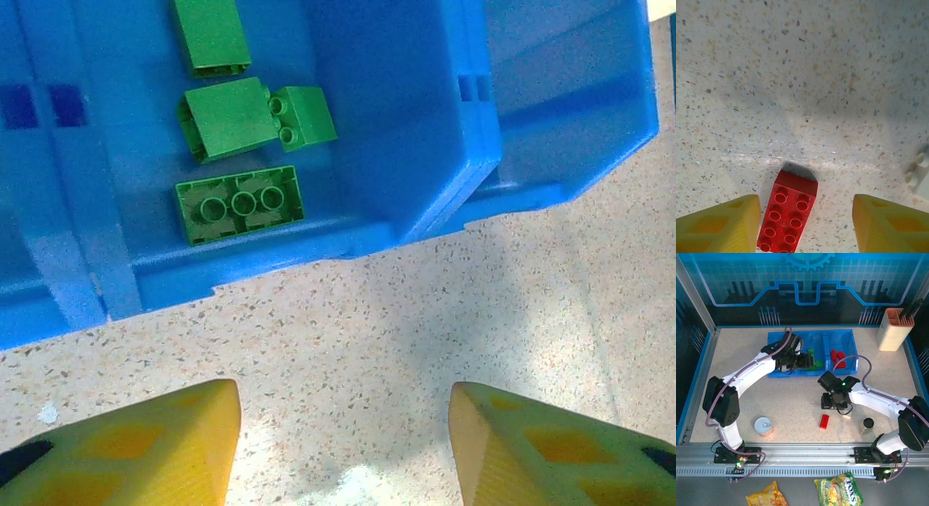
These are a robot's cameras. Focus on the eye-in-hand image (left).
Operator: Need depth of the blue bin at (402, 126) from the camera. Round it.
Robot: From where the picture was taken, the blue bin at (402, 126) is about 20 centimetres away.
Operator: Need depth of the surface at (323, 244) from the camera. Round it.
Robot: From where the picture was taken, the surface at (323, 244) is about 20 centimetres away.
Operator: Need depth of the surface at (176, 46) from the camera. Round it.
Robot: From where the picture was taken, the surface at (176, 46) is about 22 centimetres away.
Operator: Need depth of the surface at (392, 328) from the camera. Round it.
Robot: From where the picture was taken, the surface at (392, 328) is about 29 centimetres away.
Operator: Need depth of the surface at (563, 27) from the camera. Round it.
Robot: From where the picture was taken, the surface at (563, 27) is about 27 centimetres away.
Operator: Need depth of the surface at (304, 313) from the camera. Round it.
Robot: From where the picture was taken, the surface at (304, 313) is about 26 centimetres away.
